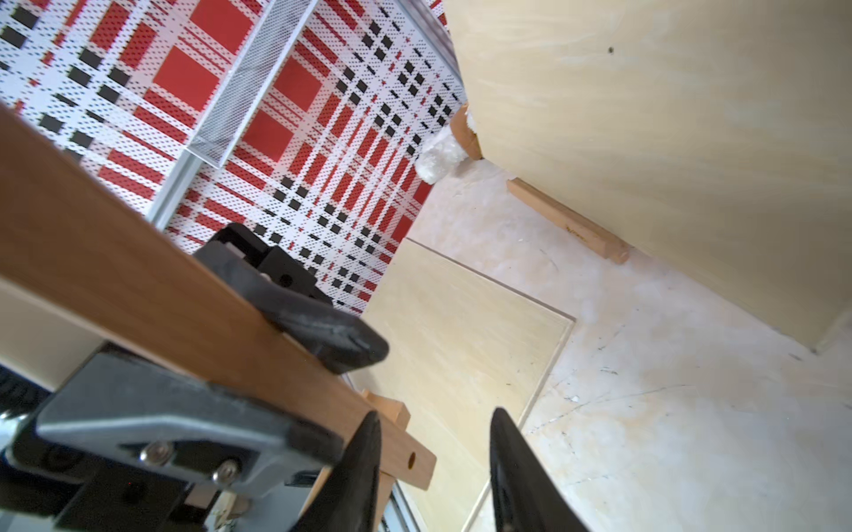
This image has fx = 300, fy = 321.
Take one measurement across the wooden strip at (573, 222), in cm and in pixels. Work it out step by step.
Real size ≈ 18.0 cm
Edge pixels: (511, 180), (627, 259)
Size in pixels = √((627 − 511)² + (259 − 180)²) = 140 px
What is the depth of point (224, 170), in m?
0.567
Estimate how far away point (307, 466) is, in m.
0.077
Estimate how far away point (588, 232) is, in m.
0.323
